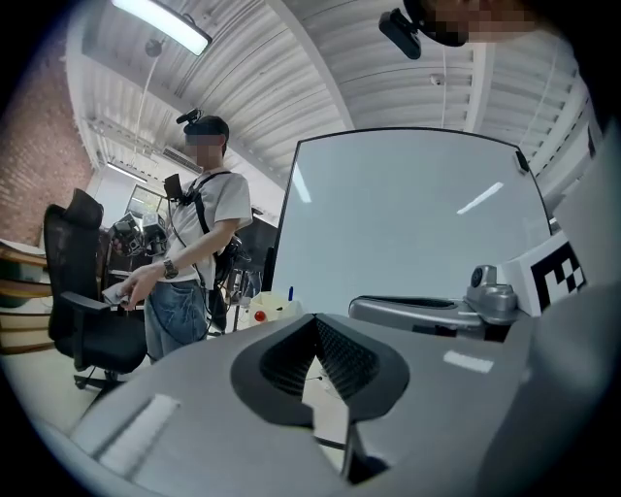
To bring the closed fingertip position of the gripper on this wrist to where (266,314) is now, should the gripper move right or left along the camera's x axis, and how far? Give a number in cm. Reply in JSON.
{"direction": "left", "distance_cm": 13.5}

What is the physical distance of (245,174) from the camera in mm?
2807

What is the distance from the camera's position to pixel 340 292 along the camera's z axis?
1.405 feet

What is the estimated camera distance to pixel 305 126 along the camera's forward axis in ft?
5.46

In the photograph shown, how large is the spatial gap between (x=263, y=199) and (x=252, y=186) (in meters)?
0.64

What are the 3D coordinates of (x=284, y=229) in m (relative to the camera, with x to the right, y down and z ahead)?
(-0.103, -0.068, 0.557)

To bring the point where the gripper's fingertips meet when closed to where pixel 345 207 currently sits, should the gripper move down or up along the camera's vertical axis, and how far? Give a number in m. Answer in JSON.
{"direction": "up", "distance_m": 0.191}

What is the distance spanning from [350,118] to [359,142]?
125.4 centimetres

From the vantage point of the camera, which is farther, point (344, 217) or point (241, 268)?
point (241, 268)

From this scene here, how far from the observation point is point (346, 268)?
43.9cm

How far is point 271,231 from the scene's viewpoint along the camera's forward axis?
206.1 cm

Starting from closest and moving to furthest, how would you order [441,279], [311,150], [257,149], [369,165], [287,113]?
[441,279], [369,165], [311,150], [287,113], [257,149]

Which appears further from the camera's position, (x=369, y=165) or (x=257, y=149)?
(x=257, y=149)

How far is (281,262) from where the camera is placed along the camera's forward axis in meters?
0.53

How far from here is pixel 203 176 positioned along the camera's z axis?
0.57m

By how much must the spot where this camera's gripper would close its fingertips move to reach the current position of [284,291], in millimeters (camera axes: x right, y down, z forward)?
(-101, 103, 384)

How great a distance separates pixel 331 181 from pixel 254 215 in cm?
166.3

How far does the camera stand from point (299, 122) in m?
1.61

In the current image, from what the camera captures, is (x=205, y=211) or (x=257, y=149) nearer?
(x=205, y=211)

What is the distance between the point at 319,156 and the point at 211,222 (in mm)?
542

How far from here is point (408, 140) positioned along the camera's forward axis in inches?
18.12

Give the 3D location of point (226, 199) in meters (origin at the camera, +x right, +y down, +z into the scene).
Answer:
(-0.340, -0.191, 0.525)

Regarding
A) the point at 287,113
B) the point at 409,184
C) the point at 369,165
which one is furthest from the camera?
the point at 287,113

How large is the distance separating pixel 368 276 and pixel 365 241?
108 millimetres

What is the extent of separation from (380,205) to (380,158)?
211mm

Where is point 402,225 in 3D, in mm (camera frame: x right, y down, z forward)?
(279, -66, 406)

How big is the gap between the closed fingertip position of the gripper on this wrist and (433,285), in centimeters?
40.7
